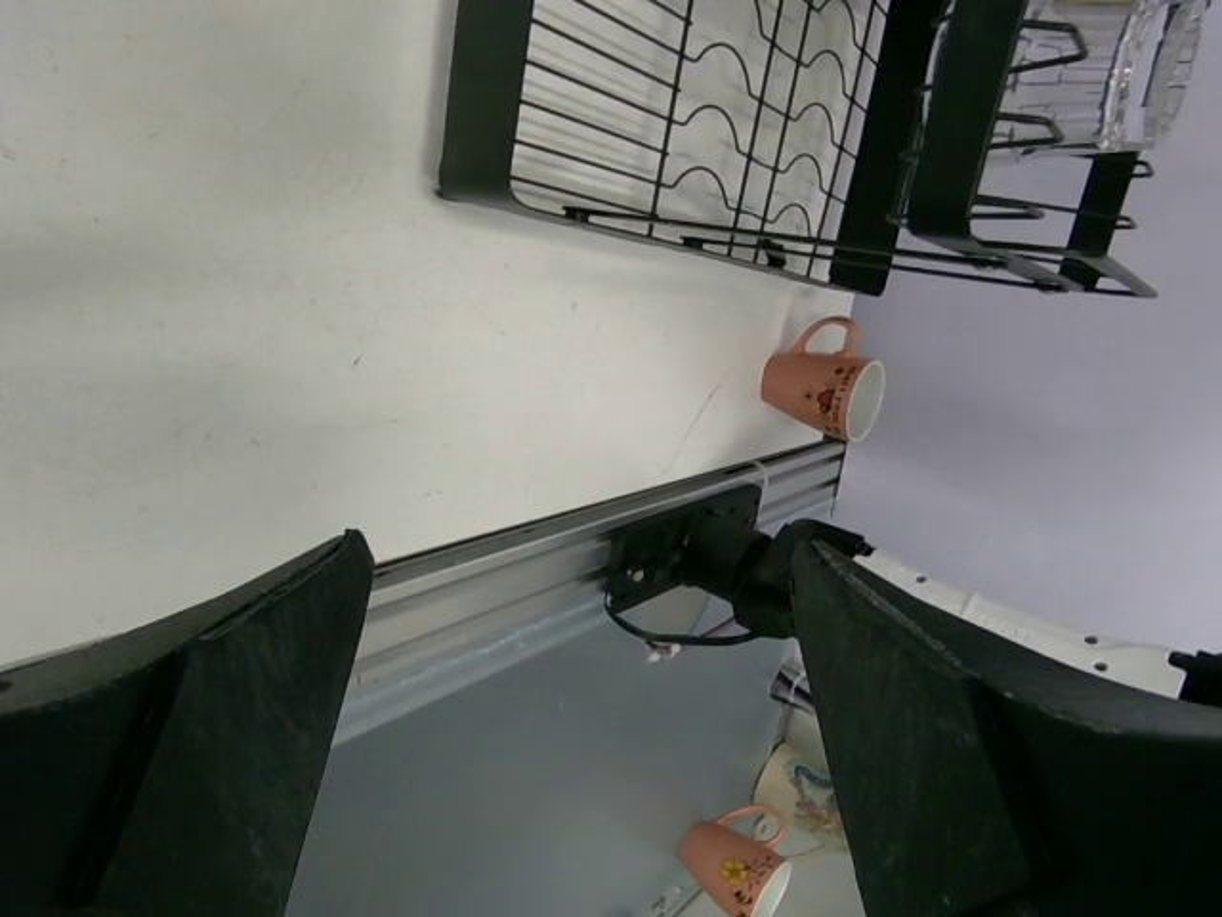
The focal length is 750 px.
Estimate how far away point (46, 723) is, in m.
0.066
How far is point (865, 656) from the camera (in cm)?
10.7
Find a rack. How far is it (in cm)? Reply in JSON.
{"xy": [650, 134], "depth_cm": 43.5}
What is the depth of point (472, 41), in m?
0.312
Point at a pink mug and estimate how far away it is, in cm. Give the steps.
Position in the image: (825, 383)
Edges: (786, 350), (881, 400)
Size in pixels = sqrt((881 - 786)**2 + (400 - 350)**2) = 107 px
Physical size ~ 9.0 cm
Depth = focal length * physical size / size in pixels = 750 * 9.0 / 107 = 63.1 cm
